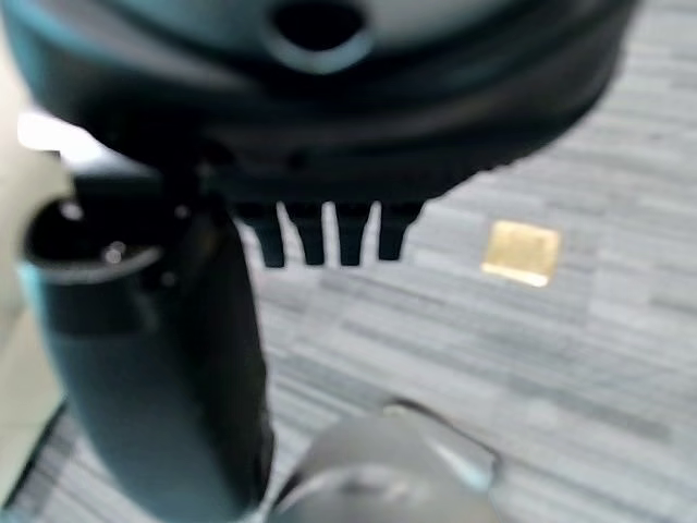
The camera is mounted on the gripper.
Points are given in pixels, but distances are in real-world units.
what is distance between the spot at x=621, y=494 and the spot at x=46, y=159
roughly 106.4 cm
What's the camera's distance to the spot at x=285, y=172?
Approximately 6.9 cm.
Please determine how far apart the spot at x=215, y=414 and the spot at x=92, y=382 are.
3.9 cm
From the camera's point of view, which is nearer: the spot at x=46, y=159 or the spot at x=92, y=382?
Closer: the spot at x=92, y=382
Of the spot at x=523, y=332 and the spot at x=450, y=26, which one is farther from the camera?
That would be the spot at x=523, y=332.
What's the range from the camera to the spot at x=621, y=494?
Depth: 51.0 cm.
